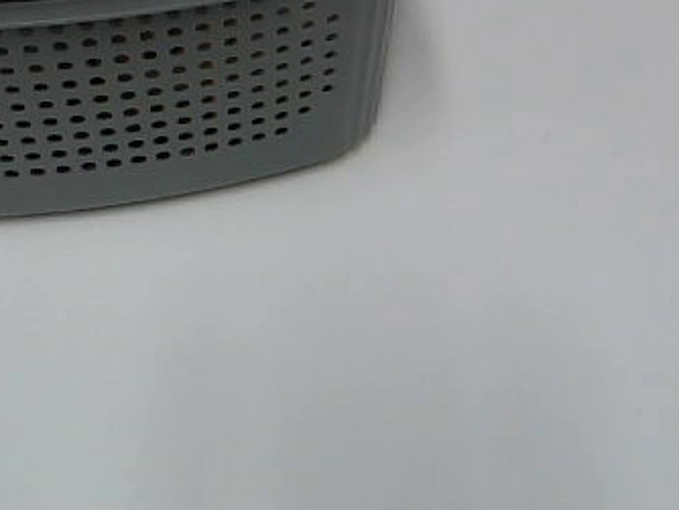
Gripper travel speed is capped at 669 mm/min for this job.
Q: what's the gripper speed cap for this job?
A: 669 mm/min
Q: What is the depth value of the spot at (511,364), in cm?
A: ~41 cm
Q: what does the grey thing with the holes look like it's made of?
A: Grey plastic
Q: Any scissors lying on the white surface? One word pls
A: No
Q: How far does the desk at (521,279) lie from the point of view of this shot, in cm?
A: ~43 cm
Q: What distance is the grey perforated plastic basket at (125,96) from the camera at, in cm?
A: ~38 cm
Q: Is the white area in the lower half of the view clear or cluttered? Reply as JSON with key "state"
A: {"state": "clear"}
